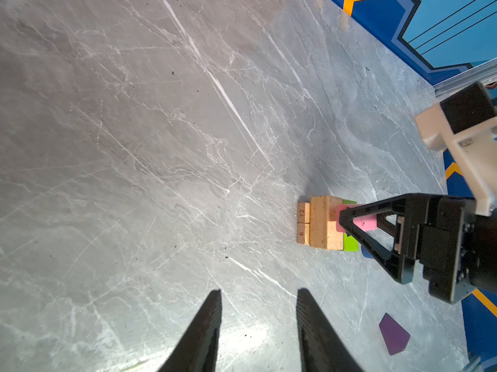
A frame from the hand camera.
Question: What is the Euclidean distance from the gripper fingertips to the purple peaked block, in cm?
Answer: 37.7 centimeters

